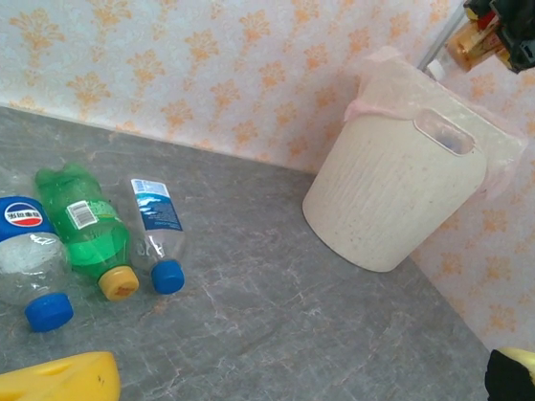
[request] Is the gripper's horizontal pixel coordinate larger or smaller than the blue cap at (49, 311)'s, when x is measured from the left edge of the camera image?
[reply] larger
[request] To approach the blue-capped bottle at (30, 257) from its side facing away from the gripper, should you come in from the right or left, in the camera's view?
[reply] left
